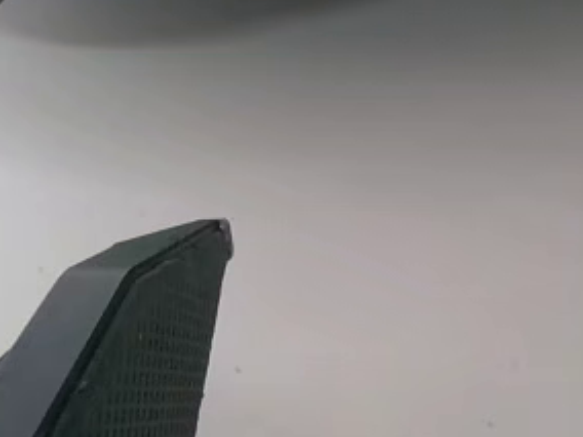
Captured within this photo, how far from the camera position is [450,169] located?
274mm

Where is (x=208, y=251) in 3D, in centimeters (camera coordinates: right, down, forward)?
(-0.9, 0.4, 9.3)

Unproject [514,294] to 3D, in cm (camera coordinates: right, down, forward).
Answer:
(6.8, 2.3, 24.3)

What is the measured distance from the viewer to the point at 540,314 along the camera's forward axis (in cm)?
23.8

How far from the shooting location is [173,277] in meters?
0.09

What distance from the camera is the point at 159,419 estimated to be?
3.21 inches

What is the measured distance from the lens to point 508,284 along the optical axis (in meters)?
0.25

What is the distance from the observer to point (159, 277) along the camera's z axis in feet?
0.27

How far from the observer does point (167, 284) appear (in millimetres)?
84

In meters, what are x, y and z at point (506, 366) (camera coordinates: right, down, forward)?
(0.062, 0.043, 0.230)

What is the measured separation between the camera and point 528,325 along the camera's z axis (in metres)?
0.24

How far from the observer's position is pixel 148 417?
7.9 cm
